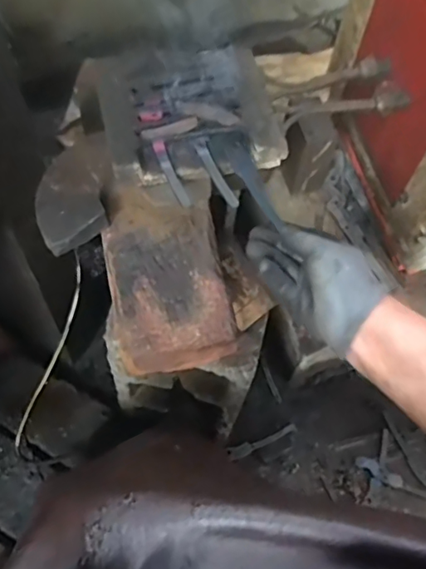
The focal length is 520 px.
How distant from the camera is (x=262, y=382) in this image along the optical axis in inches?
38.41

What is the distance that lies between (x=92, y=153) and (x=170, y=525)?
383 mm

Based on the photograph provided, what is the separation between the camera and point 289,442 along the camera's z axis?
93.8 centimetres

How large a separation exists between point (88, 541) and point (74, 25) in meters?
1.191

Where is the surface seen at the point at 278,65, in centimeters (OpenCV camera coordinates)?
(16.5, -55.2, 131.8)

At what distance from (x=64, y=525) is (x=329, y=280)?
0.944 ft

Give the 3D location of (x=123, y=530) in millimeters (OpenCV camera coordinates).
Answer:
(-68, 187, 395)

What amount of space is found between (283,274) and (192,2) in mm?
1093

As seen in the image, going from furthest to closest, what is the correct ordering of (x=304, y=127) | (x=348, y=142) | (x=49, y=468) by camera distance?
(x=49, y=468) → (x=348, y=142) → (x=304, y=127)

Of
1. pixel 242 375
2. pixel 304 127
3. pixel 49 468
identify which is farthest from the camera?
pixel 49 468

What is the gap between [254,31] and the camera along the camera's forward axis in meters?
1.328

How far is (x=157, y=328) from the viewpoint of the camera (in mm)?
506

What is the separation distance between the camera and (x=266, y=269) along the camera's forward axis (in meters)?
0.469

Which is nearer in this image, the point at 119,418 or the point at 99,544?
the point at 99,544

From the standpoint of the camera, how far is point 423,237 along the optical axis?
57.8cm

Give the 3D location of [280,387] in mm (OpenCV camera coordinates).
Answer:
(125, 191, 972)

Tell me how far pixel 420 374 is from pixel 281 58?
1126 mm

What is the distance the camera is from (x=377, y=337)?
1.341 ft

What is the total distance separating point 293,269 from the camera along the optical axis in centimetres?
48.8

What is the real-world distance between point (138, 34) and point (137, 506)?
3.999 ft

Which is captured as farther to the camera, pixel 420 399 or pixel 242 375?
pixel 242 375

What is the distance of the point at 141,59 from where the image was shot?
134.2cm

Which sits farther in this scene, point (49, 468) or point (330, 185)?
point (49, 468)
